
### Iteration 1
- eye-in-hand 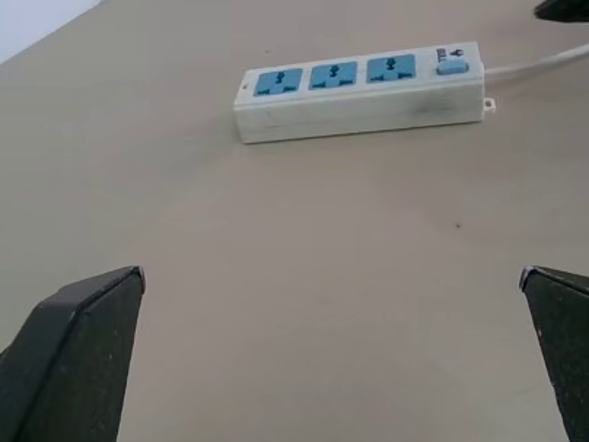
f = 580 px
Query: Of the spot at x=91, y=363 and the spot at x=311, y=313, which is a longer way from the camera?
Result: The spot at x=311, y=313
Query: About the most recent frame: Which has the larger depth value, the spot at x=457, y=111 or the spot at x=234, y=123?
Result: The spot at x=234, y=123

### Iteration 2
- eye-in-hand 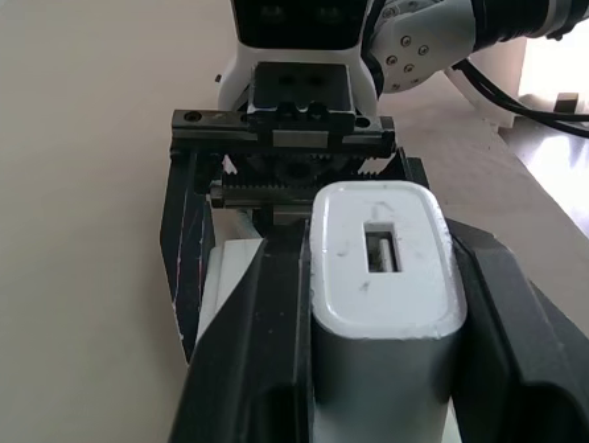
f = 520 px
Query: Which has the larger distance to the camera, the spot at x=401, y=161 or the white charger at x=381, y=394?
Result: The spot at x=401, y=161

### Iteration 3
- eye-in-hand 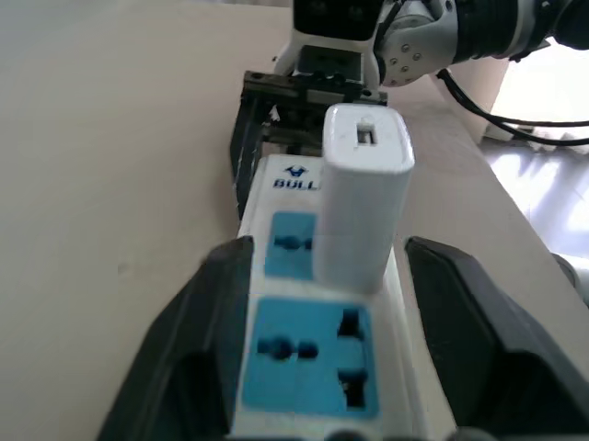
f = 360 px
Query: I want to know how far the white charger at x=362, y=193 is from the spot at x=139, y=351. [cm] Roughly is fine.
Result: ~6 centimeters
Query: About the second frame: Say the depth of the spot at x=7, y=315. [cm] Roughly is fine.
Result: ~20 centimeters
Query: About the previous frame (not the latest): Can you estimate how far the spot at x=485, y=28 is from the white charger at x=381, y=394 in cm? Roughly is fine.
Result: ~23 centimeters

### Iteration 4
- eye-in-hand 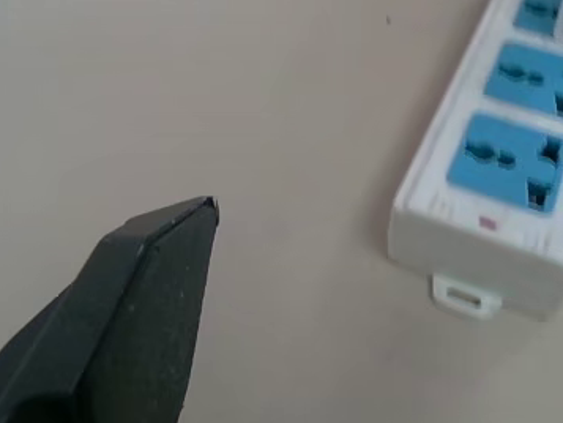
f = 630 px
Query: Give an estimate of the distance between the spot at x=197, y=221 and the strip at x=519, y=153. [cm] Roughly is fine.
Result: ~13 centimeters
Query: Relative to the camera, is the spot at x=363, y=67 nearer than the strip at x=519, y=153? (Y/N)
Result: N
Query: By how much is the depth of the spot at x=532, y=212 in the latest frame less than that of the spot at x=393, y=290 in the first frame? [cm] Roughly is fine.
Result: 13 centimeters
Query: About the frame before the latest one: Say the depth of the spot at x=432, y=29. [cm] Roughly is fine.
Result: ~25 centimeters
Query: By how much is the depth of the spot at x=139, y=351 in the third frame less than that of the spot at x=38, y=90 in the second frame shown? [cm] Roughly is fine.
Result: 30 centimeters
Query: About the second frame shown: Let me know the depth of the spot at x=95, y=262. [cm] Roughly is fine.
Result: ~22 centimeters
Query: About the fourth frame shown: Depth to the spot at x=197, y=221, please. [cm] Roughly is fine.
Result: ~10 centimeters
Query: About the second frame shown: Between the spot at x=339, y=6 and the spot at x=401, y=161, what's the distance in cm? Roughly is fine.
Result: ~6 centimeters
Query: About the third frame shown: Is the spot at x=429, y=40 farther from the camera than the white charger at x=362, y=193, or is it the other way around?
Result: The spot at x=429, y=40
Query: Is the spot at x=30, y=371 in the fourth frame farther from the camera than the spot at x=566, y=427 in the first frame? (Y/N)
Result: N
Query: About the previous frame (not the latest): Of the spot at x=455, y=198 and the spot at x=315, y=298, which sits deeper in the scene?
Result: The spot at x=455, y=198
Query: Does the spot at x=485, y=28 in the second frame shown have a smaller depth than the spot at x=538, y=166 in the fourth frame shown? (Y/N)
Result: N
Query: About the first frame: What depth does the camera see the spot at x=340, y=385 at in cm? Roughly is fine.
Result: ~27 centimeters
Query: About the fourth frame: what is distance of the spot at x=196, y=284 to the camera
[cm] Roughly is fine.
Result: ~10 centimeters
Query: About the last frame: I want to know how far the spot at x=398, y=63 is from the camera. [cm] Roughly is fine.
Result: ~27 centimeters
